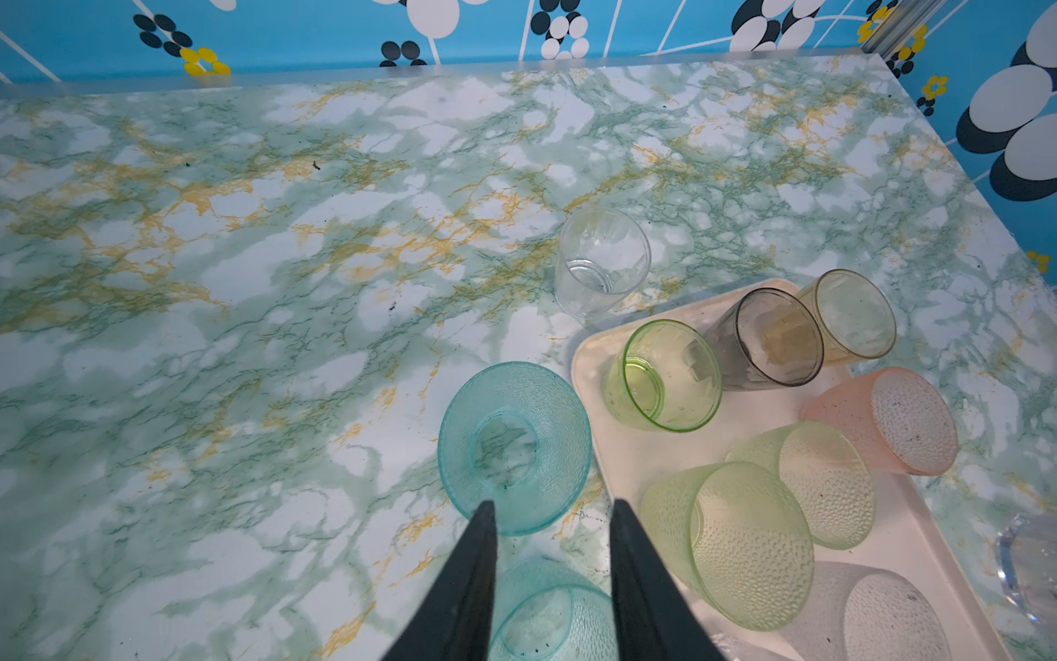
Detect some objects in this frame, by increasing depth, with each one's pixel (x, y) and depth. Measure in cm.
light green cup: [736, 536]; 20.6 cm
clear cup: [851, 612]; 22.1 cm
light green cup: [831, 482]; 25.6 cm
orange plastic cup: [897, 421]; 27.0 cm
beige tray: [905, 540]; 32.2 cm
clear cup: [769, 339]; 33.3 cm

